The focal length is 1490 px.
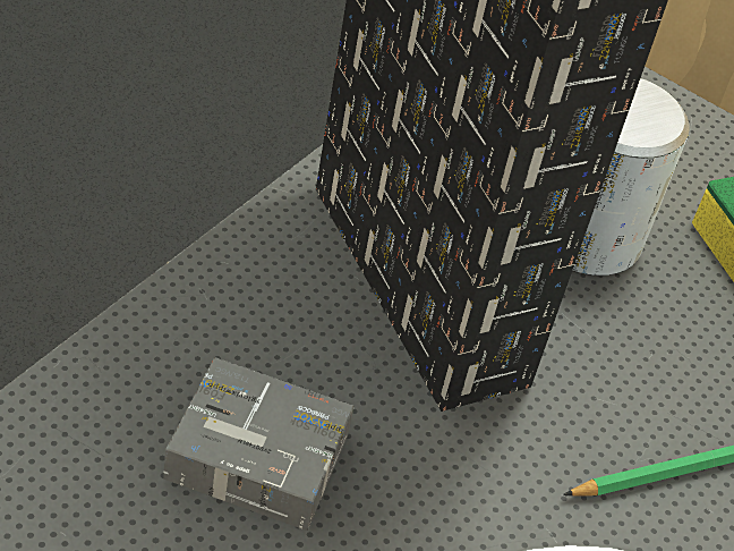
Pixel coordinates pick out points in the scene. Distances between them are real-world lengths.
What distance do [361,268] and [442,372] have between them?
0.354ft

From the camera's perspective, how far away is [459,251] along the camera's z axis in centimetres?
78.5

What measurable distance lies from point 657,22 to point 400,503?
29.3cm

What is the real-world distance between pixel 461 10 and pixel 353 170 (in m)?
0.189

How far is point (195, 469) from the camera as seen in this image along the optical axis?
0.777 metres

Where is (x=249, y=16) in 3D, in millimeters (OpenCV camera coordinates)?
(-172, -379, 2174)

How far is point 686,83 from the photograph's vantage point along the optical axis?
1.297 meters

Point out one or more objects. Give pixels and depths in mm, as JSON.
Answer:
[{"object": "box", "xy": [484, 127], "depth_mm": 730}, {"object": "pencil", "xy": [671, 468], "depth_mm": 834}]

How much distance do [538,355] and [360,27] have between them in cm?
21.2

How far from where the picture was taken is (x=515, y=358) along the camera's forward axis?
842 mm

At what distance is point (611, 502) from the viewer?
0.825m

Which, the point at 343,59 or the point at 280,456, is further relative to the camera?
the point at 343,59

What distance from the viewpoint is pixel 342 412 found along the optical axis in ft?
2.643

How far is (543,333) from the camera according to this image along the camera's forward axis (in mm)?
835

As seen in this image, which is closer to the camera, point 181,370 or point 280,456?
point 280,456

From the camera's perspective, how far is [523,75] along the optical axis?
2.244ft

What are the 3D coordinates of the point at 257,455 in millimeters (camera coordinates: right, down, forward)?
(-57, 94, 778)
